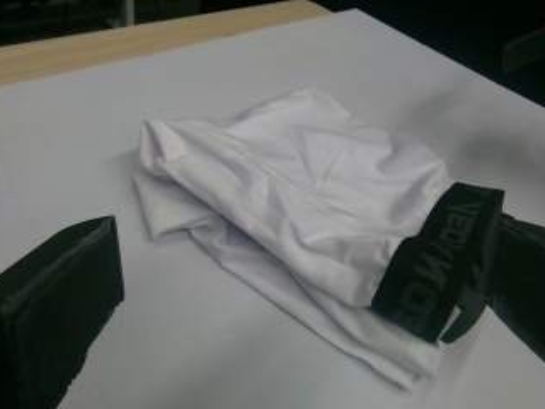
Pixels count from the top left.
> does the spot at pixel (414, 203) sit closer to the lens than the spot at pixel (447, 307) does
Return a boolean.
false
> dist the spot at pixel (447, 307) to the spot at pixel (229, 357)? Measure in cm.
11.1
> What distance is the spot at pixel (130, 70) from the camera at? Measure in cm.
33.7
